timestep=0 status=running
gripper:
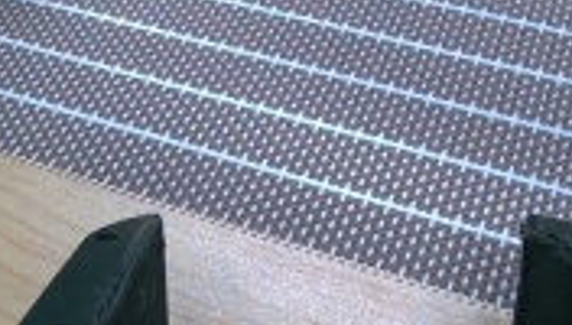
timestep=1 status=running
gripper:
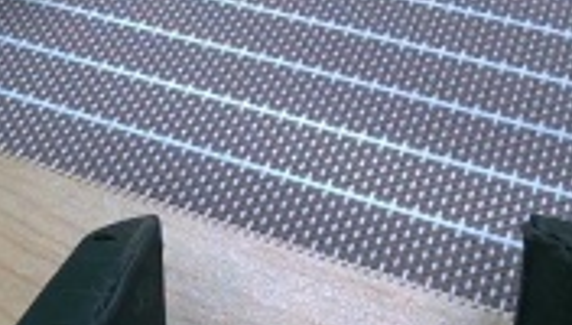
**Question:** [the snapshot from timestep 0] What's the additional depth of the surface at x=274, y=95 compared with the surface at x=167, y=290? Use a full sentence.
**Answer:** From the viewpoint, the surface at x=274, y=95 is farther than the surface at x=167, y=290 by approximately 0.024 m.

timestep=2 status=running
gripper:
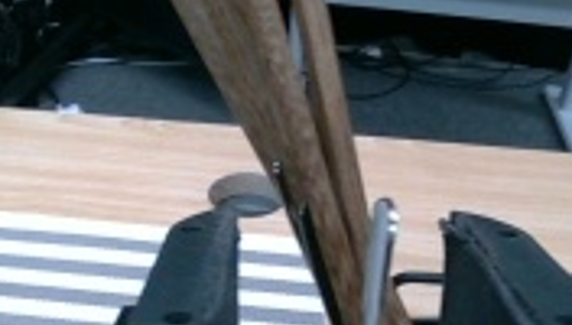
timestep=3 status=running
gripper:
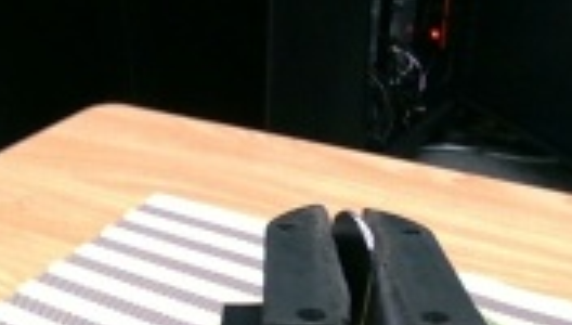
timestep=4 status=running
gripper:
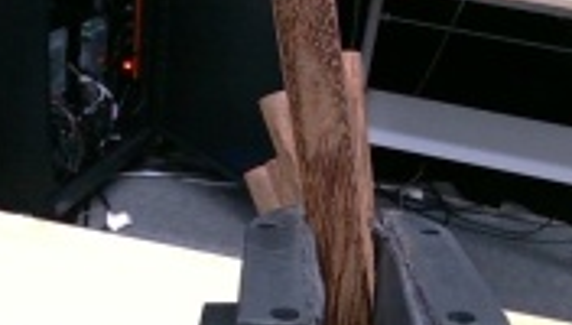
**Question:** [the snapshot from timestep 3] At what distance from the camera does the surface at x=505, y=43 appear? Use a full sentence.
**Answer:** The distance from the camera to the surface at x=505, y=43 is 1.853 m.

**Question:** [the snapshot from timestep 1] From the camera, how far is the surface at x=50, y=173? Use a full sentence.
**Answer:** The surface at x=50, y=173 is at a depth of 0.131 m.

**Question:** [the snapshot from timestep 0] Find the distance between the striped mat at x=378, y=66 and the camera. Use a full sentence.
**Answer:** Along the camera's viewing axis, the striped mat at x=378, y=66 is 0.142 m out.

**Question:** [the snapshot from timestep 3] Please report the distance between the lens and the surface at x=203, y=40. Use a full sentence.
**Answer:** The photo places the surface at x=203, y=40 at a depth of 1.473 m.

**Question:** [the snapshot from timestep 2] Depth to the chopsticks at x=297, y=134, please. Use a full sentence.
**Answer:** Relative to the camera, the chopsticks at x=297, y=134 sit at a depth of 0.154 m.

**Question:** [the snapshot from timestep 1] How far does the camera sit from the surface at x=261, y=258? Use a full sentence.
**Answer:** The surface at x=261, y=258 sits 0.118 m from the camera.

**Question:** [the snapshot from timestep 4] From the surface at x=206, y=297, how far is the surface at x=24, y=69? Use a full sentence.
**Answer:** As the crow flies, the surface at x=206, y=297 to the surface at x=24, y=69 is 1.201 m.

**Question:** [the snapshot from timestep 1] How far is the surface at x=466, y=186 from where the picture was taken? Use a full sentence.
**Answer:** In camera coordinates, the surface at x=466, y=186 has a depth of 0.124 m.

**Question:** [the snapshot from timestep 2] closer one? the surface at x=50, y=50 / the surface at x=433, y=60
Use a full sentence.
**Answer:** Depth-wise, of the surface at x=50, y=50 and the surface at x=433, y=60, the nearer is the surface at x=50, y=50.

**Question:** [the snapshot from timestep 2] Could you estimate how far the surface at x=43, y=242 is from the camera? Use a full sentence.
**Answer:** Relative to the camera, the surface at x=43, y=242 sits at a depth of 0.402 m.

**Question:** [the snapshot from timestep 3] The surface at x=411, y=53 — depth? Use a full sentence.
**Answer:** In camera coordinates, the surface at x=411, y=53 has a depth of 1.874 m.

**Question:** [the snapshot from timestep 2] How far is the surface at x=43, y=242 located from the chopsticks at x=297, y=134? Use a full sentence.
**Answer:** A string stretched from the surface at x=43, y=242 to the chopsticks at x=297, y=134 would measure 0.290 m.

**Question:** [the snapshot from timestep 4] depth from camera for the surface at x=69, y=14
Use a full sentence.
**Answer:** Relative to the camera, the surface at x=69, y=14 sits at a depth of 1.796 m.

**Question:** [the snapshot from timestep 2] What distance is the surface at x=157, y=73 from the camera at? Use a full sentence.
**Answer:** Along the camera's viewing axis, the surface at x=157, y=73 is 2.010 m out.

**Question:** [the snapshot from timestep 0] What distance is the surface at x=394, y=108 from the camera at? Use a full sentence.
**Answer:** Along the camera's viewing axis, the surface at x=394, y=108 is 0.135 m out.

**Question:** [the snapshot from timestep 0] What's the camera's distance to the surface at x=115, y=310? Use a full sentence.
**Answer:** The surface at x=115, y=310 appears at a camera distance of 0.073 m.

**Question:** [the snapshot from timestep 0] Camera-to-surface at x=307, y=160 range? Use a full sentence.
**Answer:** From the lens, the surface at x=307, y=160 is about 0.129 m away.

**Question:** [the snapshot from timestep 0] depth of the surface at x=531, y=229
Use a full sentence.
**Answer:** The range from the camera to the surface at x=531, y=229 is 0.091 m.

